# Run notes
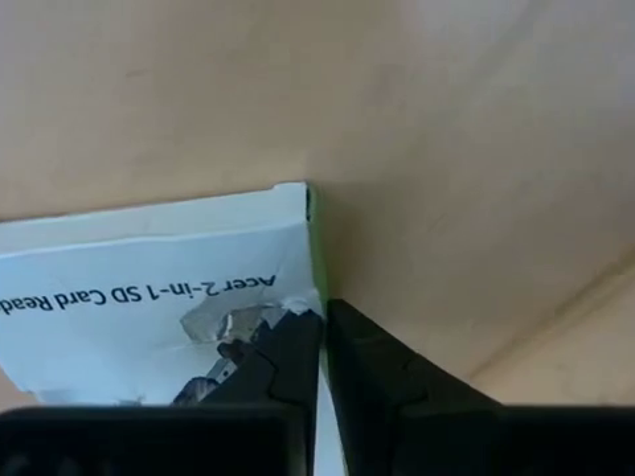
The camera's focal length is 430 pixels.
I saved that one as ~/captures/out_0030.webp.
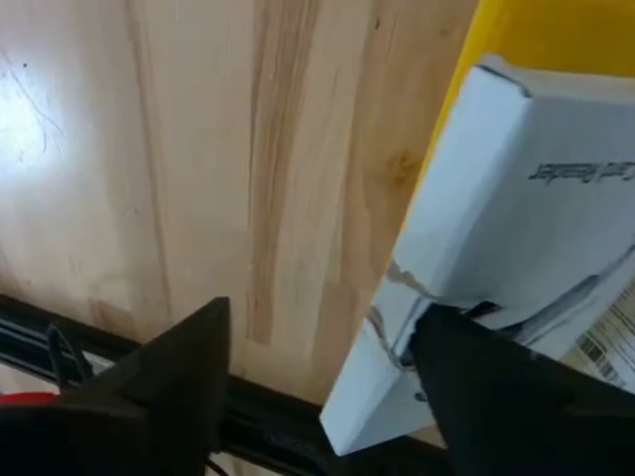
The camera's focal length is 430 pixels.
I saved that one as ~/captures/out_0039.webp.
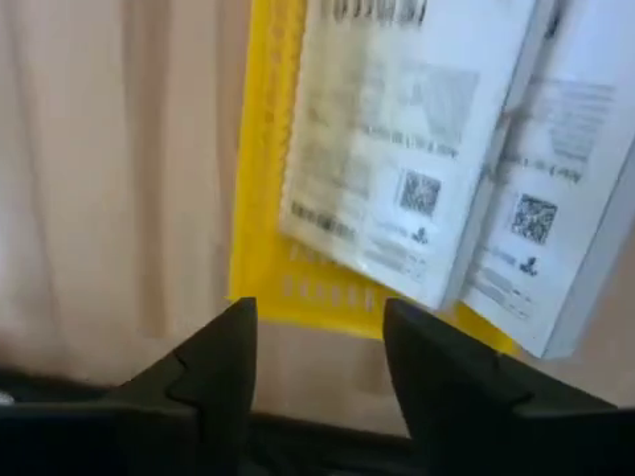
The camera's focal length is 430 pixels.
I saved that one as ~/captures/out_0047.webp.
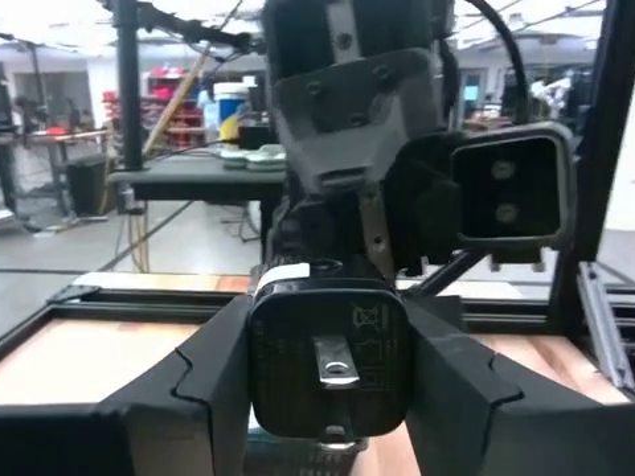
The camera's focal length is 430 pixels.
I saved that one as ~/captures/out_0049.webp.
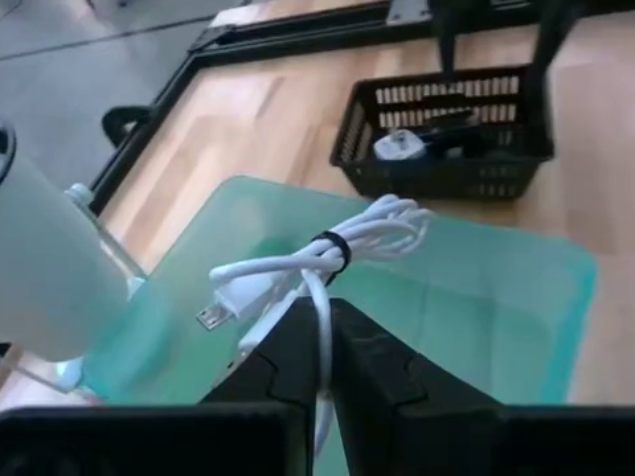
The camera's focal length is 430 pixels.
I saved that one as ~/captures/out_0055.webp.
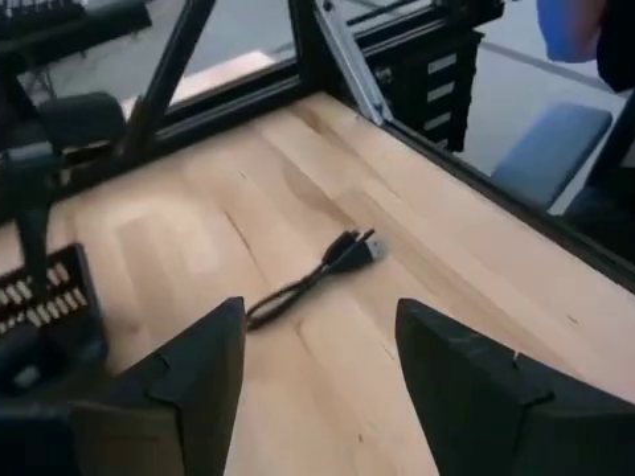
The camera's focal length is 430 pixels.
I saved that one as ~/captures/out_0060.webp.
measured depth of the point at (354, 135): 43.2 cm
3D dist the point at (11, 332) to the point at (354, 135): 33.5 cm
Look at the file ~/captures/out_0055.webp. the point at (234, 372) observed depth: 6.6 cm
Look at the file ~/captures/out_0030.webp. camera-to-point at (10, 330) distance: 9.3 cm
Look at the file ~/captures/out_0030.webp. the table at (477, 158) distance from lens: 8.5 cm
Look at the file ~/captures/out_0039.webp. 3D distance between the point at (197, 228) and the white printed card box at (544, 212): 17.8 cm
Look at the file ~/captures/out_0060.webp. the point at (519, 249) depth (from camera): 30.7 cm
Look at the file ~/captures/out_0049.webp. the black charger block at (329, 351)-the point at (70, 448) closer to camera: The point at (70, 448)
